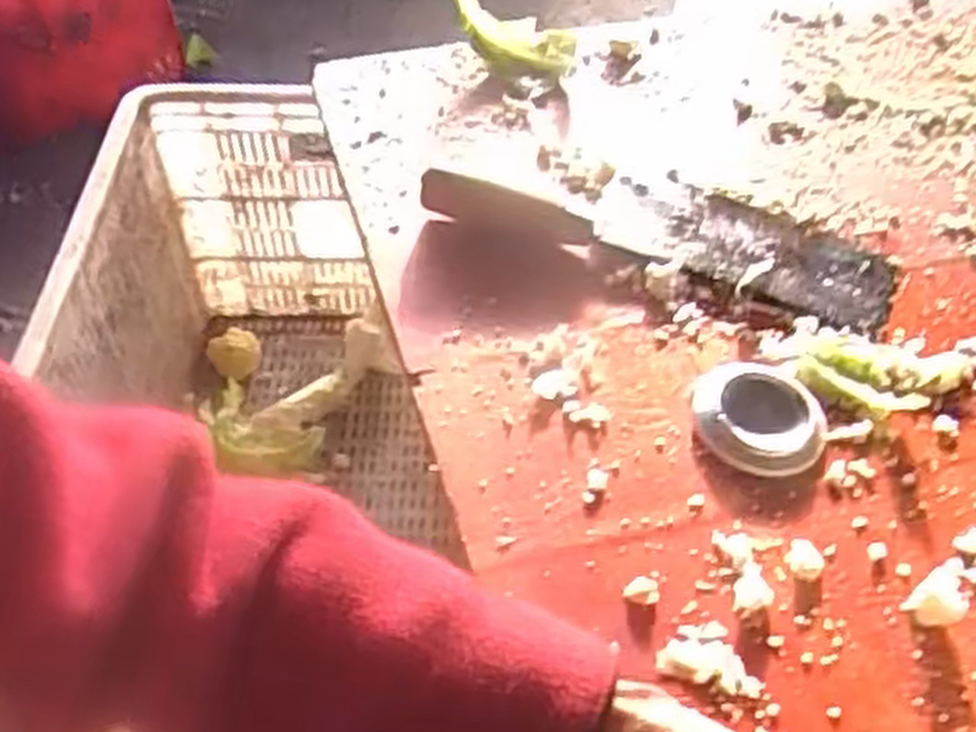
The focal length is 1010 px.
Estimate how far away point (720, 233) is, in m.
0.573
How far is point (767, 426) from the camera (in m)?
0.476
